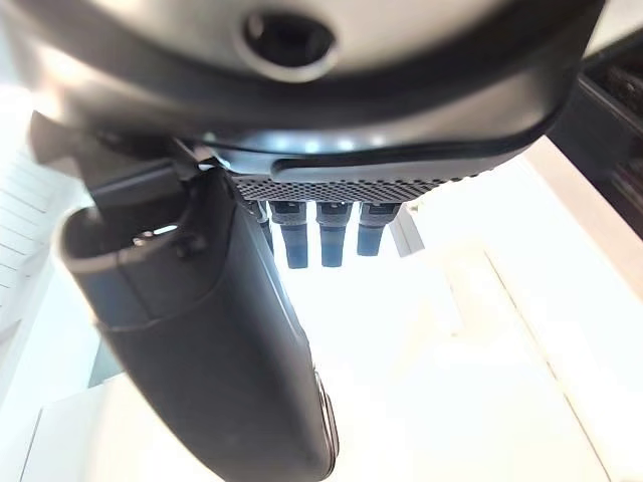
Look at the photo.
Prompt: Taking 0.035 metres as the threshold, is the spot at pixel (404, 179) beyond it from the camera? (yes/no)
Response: yes

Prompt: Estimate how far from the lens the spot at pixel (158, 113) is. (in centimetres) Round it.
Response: 5 centimetres

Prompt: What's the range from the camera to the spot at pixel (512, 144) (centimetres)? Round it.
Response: 6 centimetres

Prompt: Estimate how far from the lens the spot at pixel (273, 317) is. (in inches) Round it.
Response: 3 inches

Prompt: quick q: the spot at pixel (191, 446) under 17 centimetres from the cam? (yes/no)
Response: yes

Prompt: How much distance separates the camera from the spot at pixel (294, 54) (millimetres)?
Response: 44 millimetres

